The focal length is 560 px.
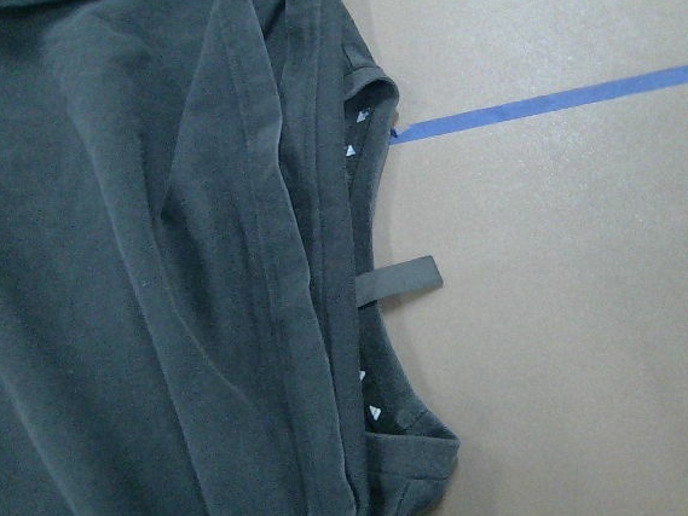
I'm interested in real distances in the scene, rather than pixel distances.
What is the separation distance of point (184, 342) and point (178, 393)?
0.074 feet

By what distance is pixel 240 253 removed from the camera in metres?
0.28

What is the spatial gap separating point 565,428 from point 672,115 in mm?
157

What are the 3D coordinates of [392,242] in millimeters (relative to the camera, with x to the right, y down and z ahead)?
(24, -8, 274)

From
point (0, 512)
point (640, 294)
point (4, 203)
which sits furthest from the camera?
point (4, 203)

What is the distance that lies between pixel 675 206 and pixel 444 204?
0.337ft

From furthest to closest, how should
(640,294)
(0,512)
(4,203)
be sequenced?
1. (4,203)
2. (0,512)
3. (640,294)

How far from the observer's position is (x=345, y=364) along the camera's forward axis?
0.25 m

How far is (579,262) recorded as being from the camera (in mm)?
249

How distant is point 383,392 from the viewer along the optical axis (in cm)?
24.6

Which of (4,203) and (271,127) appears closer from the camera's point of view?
(271,127)

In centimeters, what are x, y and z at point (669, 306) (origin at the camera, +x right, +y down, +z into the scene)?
(13.8, 2.1, 23.3)

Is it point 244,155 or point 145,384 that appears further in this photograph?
point 244,155

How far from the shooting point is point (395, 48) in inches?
12.43

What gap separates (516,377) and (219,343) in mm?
136

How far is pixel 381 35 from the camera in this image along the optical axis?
0.32m

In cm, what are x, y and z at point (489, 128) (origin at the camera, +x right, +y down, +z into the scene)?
(7.4, -6.6, 28.4)

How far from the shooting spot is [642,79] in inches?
10.78

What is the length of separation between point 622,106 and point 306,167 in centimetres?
15.9

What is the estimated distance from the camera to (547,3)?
303 millimetres

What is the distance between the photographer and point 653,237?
24.5 cm

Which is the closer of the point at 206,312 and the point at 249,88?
the point at 206,312

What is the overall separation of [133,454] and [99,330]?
6.7 cm
